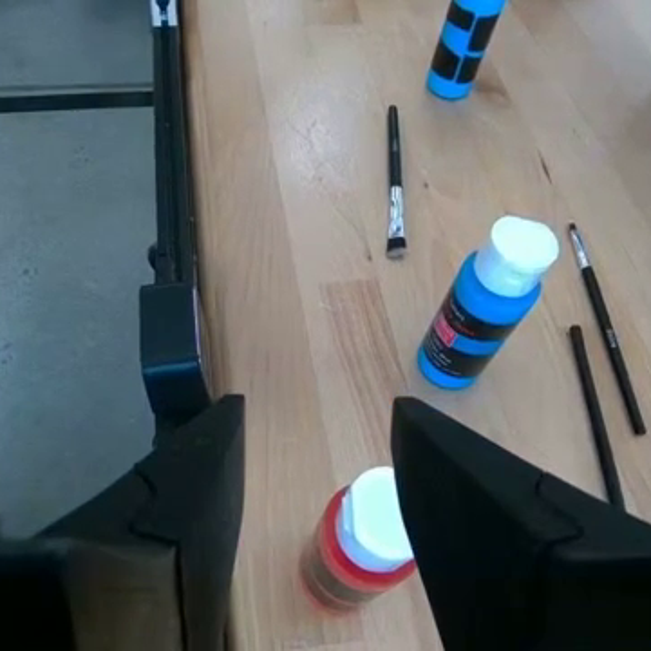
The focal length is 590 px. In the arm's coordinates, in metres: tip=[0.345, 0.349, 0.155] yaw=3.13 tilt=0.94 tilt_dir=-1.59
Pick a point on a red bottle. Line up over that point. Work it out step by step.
Red bottle: pixel (358, 536)
Where the gripper would land: (291, 582)
Error right in the image ≈ 0.015 m
Error up in the image ≈ -0.004 m
Image right, in the arm's axes = (cos(yaw), sin(yaw)) = (cos(3.13), sin(3.13)) = (-1.000, 0.012)
Image up, in the arm's axes = (-sin(yaw), cos(yaw)) = (-0.012, -1.000)
Move = error right × image right + error up × image up = 0.015 × (-1.000, 0.012) + (-0.004) × (-0.012, -1.000) = (-0.015, 0.004) m
Target = tip + move = (0.345, 0.349) + (-0.015, 0.004) = (0.330, 0.353) m
Distance to move = √((-0.015)² + 0.004²) = 0.016 m
Lined up to begin with (within 0.02 m)? 0.016 < 0.02, so yes
